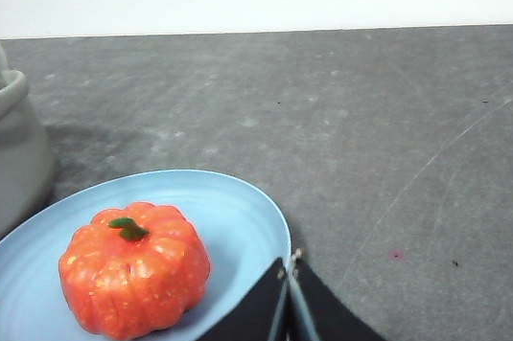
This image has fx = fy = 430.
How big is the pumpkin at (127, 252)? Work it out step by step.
Physical size ~ 7.5 cm
Edges: (113, 209), (154, 330)
Size in the image = sqrt((154 - 113)**2 + (330 - 209)**2) = 128 px
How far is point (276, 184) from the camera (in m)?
0.371
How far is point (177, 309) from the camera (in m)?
0.239
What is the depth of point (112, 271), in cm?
22.3
